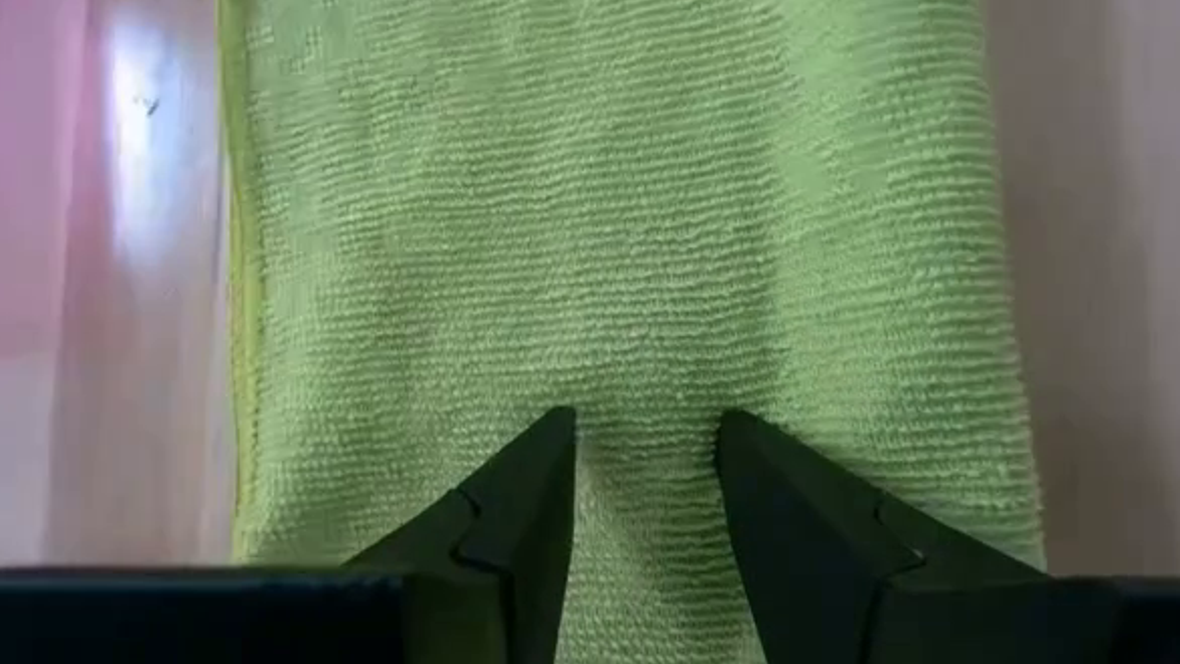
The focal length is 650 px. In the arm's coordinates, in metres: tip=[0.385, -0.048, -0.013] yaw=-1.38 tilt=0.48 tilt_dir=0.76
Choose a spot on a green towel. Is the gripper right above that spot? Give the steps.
Green towel: pixel (617, 202)
Going straight down, the gripper lands at: (661, 443)
Error right in the picture: about -0.006 m
Error up in the picture: about 0.040 m
Picture right, in the arm's axes = (cos(yaw), sin(yaw)) = (cos(-1.38), sin(-1.38)) = (0.190, -0.982)
Picture up, in the arm's axes = (-sin(yaw), cos(yaw)) = (0.982, 0.190)
Move = error right * picture right + error up * picture up = -0.006 * (0.190, -0.982) + 0.040 * (0.982, 0.190) = (0.038, 0.013) m
Target = tip + move = (0.385, -0.048) + (0.038, 0.013) = (0.423, -0.035) m
Distance to move = sqrt(0.038^2 + 0.013^2) = 0.040 m
Lined up (within 0.02 m)? 0.040 >= 0.02, so no
